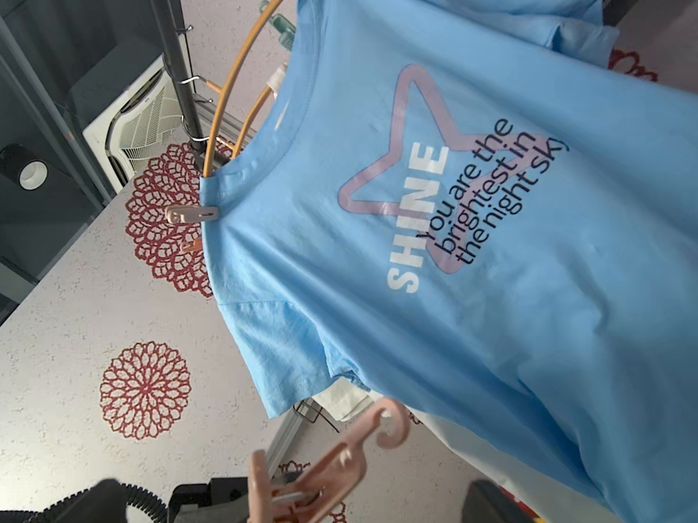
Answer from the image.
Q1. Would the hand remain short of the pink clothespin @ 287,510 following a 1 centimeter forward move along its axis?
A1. yes

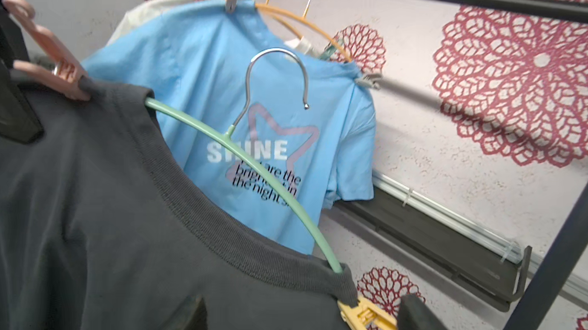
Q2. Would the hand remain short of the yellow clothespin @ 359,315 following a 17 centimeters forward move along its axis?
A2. no

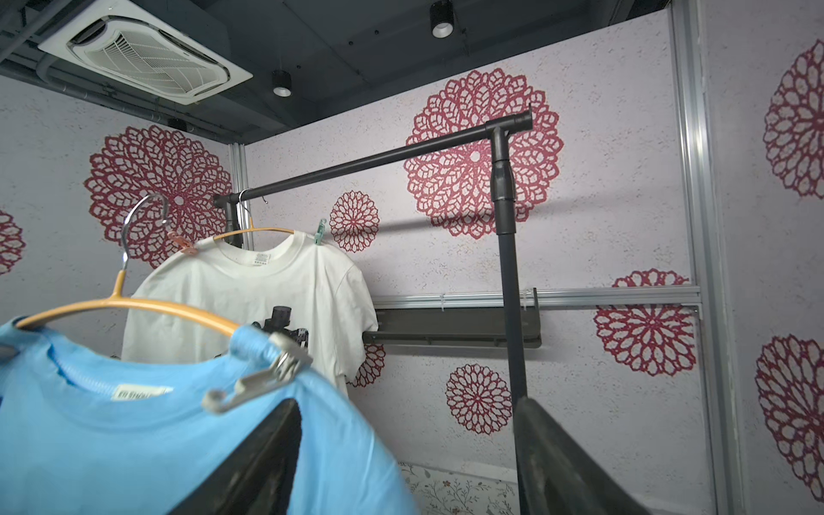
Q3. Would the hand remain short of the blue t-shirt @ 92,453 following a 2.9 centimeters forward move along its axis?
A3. yes

